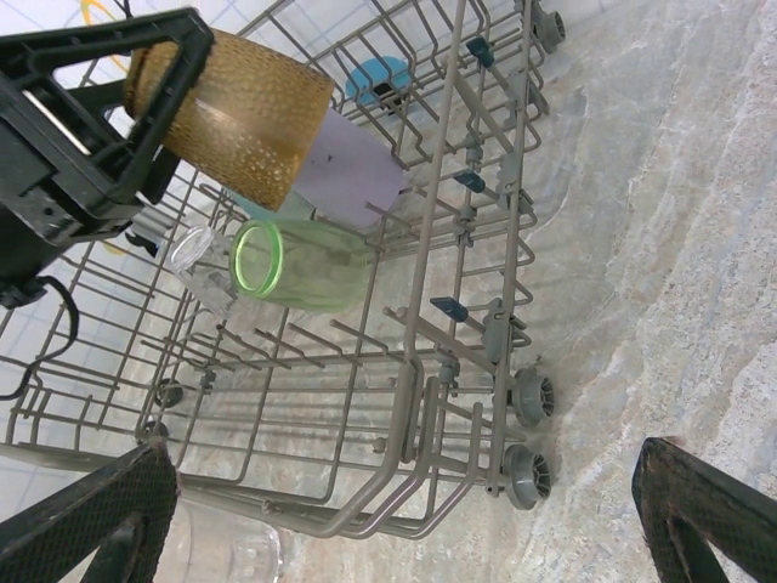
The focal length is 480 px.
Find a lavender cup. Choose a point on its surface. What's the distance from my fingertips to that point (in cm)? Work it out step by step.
Where the fingertips would meet: at (403, 465), depth ~ 9.5 cm
Lavender cup: at (353, 170), depth ~ 39.0 cm
Forward = object depth - fingertip depth = 39.0 - 9.5 = 29.5 cm
Right of the fingertips ~ -3.4 cm
Down from the fingertips ~ -13.4 cm
Distance = sqrt(forward**2 + right**2 + down**2) = sqrt(29.5**2 + (-3.4)**2 + (-13.4)**2) = 32.6 cm
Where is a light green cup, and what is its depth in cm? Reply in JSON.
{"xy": [305, 260], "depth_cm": 37.9}
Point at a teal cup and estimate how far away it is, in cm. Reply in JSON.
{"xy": [378, 75], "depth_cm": 55.6}
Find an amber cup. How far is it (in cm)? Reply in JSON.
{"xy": [232, 115], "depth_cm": 19.8}
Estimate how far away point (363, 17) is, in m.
0.497
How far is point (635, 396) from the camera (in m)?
0.276
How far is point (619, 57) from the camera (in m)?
0.390
